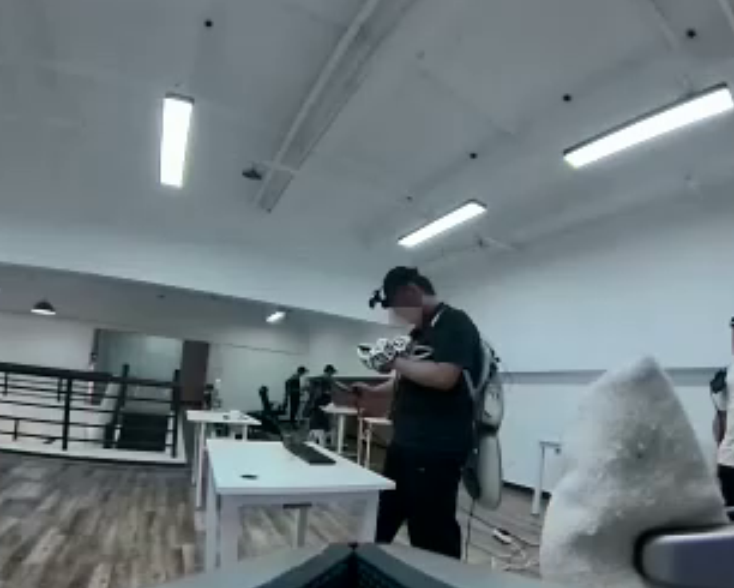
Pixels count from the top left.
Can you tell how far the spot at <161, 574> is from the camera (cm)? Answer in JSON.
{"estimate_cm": 130.5}
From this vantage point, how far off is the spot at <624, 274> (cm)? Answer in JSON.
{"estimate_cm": 345.2}
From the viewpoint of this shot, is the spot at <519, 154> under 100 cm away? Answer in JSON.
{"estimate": false}
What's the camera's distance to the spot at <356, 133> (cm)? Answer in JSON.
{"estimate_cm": 345.2}
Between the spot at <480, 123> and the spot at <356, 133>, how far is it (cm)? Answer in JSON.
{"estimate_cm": 113.6}
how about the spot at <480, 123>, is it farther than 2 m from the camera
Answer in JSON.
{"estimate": true}
